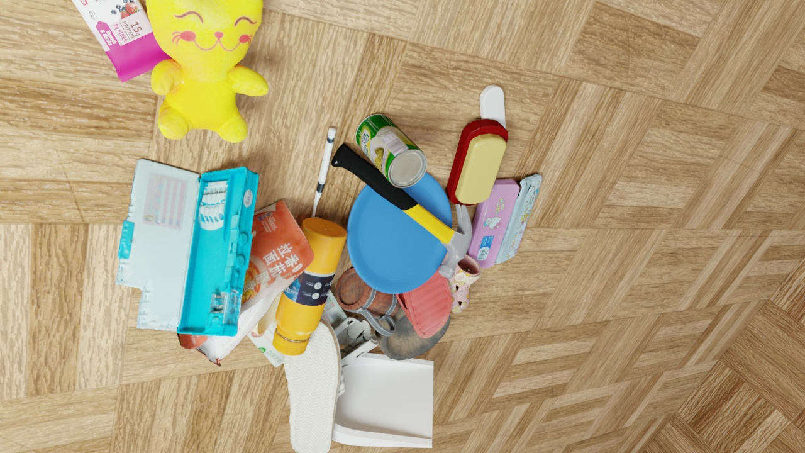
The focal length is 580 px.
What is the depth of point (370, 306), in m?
1.044
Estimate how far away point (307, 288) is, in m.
0.933
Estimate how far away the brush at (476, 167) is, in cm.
103.8
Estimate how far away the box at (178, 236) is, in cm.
78.1
